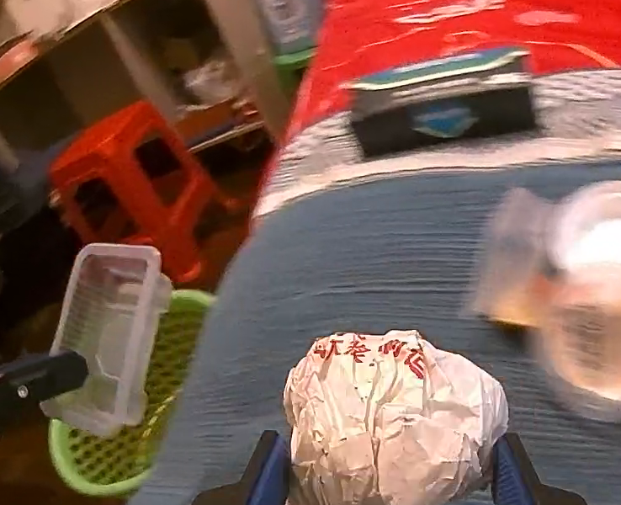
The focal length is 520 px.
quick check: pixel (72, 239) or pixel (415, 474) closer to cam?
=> Pixel (415, 474) is nearer.
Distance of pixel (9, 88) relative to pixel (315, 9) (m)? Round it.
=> The distance is about 1.48 m.
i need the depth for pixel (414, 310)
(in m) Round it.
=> Roughly 0.30 m.
